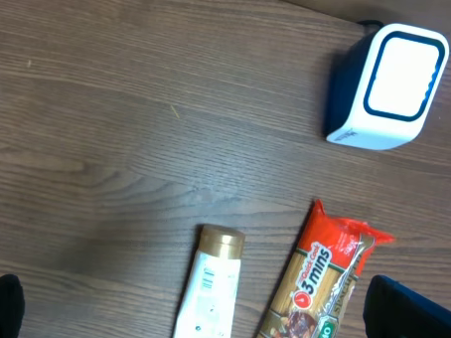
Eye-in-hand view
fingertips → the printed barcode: 26 centimeters
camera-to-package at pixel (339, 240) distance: 36 centimeters
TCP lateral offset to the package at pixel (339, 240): Right: 17 centimeters
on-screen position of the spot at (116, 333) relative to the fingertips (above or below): Below
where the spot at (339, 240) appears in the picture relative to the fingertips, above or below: Above
